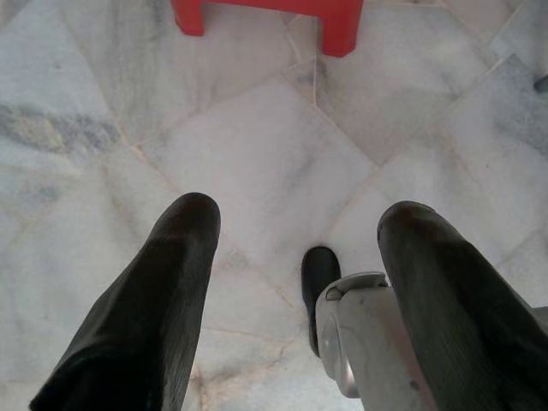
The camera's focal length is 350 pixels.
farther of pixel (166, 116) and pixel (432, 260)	Pixel (166, 116).
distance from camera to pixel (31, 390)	0.649 metres.
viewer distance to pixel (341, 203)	0.647 metres.
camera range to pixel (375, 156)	0.653 metres.
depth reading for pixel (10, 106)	0.680 metres.
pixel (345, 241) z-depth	0.642 metres.
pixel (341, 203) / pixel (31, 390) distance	0.679 metres.
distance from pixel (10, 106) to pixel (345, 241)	0.703 metres.
